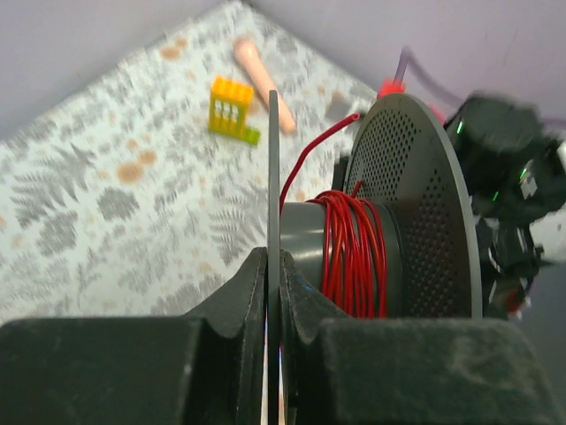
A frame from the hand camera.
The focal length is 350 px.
the surface at 556,188 depth from viewpoint: 0.32 m.
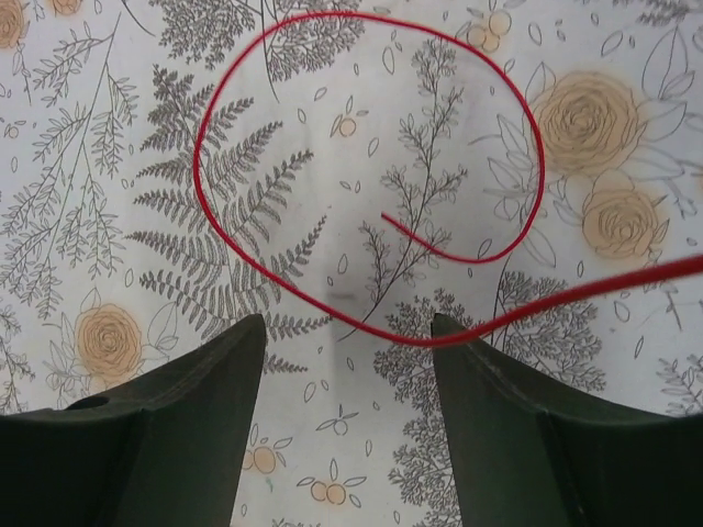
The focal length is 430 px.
the surface at 178,90 depth from viewpoint: 0.20 m.
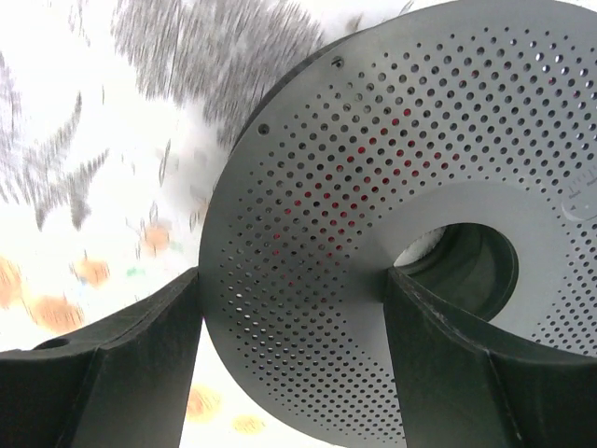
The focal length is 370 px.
the surface at 268,273 depth from viewpoint: 0.14 m.
